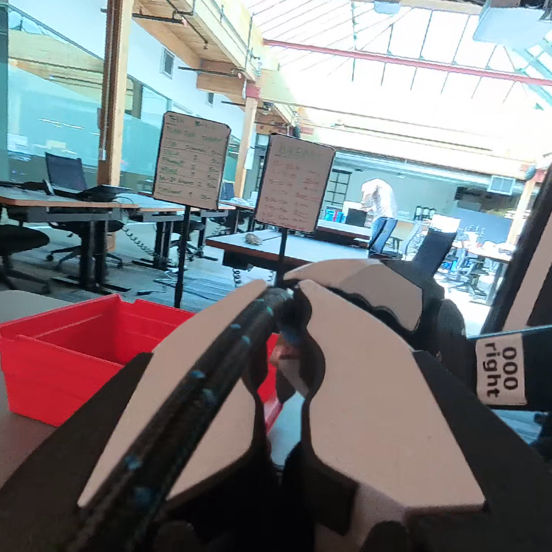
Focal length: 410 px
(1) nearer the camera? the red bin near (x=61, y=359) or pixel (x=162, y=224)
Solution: The red bin near (x=61, y=359)
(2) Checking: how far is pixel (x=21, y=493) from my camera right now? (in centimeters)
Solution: 6.3cm
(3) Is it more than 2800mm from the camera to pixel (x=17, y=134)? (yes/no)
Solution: Yes
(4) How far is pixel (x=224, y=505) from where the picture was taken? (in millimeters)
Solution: 66mm
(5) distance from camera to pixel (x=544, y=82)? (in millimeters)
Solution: 4901mm
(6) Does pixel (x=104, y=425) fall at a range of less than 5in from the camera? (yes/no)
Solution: Yes
